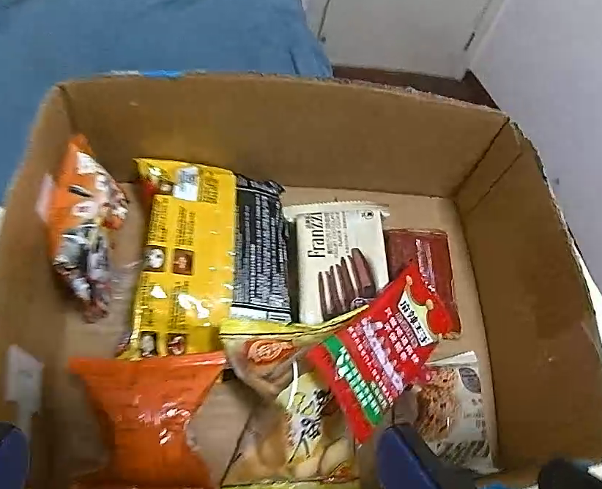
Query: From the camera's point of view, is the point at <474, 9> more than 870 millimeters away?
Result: Yes.
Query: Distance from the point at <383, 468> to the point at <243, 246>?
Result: 195 millimeters.
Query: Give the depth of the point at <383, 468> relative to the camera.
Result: 102 millimeters.
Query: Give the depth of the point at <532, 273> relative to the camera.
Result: 296 millimeters.
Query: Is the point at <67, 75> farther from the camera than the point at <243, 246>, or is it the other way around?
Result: The point at <67, 75>.
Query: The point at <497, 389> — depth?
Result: 309 millimeters.
